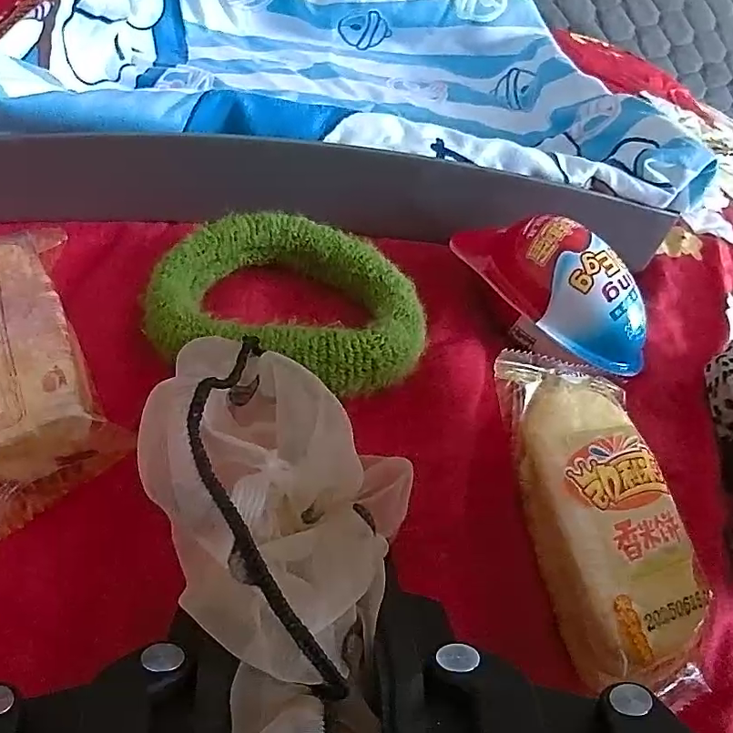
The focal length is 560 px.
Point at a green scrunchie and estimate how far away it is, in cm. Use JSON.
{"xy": [372, 357], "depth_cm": 15.3}
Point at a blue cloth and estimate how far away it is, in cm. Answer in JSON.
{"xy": [186, 20], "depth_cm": 29.3}
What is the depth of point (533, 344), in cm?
17.7
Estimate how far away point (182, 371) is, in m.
0.114
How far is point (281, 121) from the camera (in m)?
0.175
